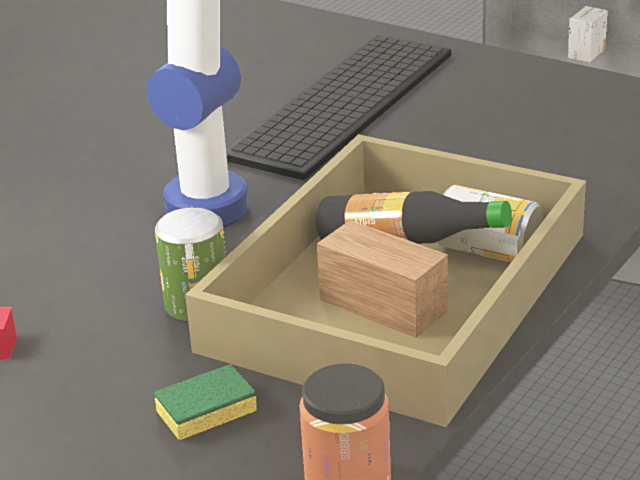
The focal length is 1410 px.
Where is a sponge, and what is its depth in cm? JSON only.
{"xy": [205, 401], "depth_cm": 140.5}
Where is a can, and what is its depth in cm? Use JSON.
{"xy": [187, 253], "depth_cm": 151.8}
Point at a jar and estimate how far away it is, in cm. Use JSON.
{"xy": [345, 424], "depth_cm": 124.0}
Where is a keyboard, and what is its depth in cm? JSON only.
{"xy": [336, 107], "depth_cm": 198.2}
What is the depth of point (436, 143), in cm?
190.8
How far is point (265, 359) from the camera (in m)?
1.472
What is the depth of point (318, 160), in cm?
185.6
